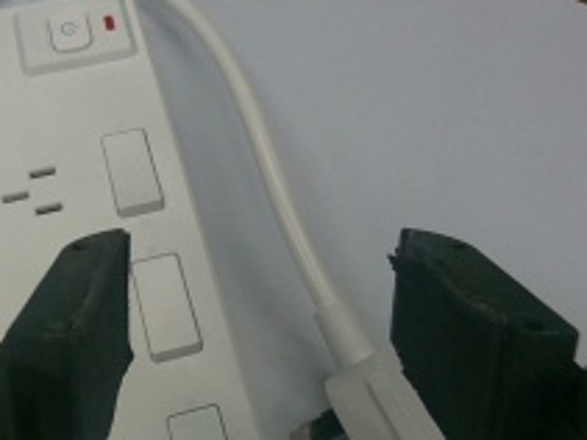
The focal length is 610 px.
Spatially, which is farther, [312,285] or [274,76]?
[274,76]

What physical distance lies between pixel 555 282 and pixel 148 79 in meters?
0.15

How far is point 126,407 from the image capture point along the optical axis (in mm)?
149

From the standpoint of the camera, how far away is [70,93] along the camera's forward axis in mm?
188

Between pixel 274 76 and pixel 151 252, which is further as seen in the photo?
pixel 274 76

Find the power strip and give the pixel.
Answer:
[40, 252]

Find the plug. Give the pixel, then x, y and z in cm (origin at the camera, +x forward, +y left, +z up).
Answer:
[374, 430], at (14.9, -1.9, -5.1)

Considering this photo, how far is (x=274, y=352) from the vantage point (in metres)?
0.19

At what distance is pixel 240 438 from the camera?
150 mm

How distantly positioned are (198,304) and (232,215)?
0.162 ft

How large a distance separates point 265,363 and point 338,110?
0.10 metres

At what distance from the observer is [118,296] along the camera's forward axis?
87mm

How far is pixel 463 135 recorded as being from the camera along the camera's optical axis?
0.24 m

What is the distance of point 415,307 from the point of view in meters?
0.10

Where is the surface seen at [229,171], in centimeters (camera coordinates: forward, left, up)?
(21.4, 2.3, 1.7)

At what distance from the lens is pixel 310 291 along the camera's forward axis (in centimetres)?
17.3

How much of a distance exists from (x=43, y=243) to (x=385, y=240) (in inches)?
4.39

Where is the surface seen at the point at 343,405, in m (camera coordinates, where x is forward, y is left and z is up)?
(0.152, -0.012, -0.046)

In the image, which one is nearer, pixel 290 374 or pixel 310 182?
pixel 290 374
